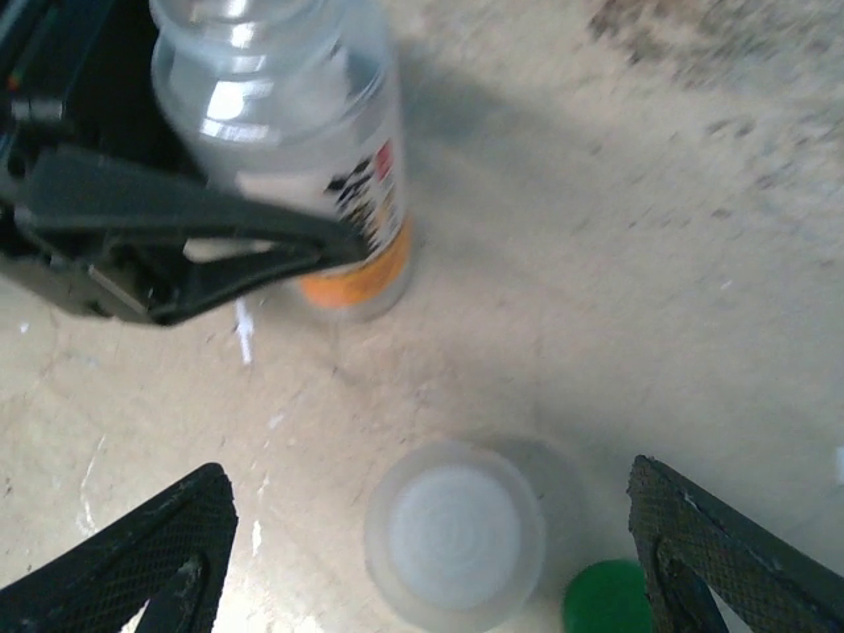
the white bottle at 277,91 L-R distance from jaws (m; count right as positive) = -0.033
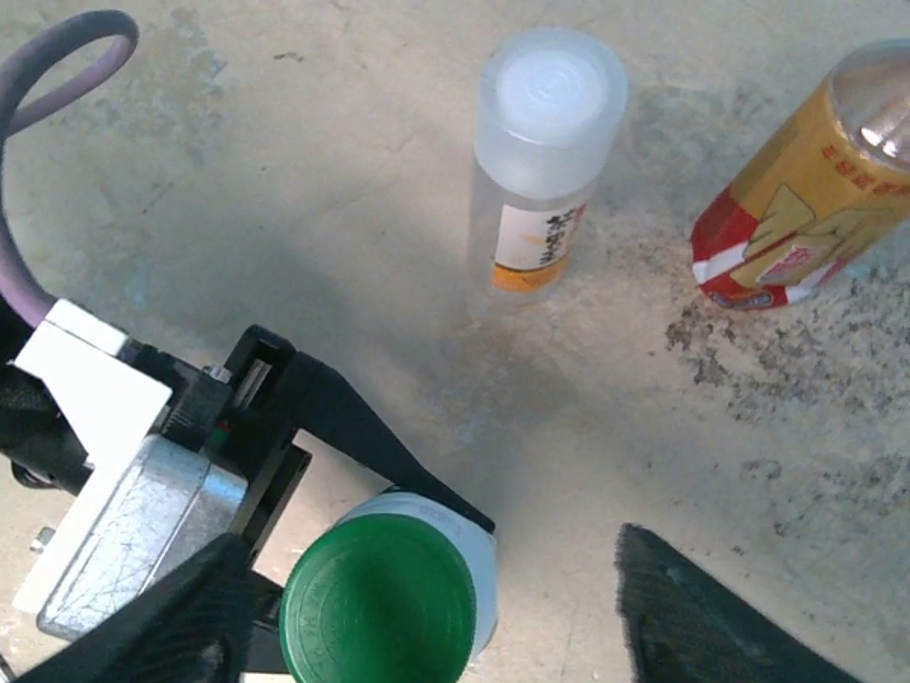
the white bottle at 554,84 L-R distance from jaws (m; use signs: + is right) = +0.045
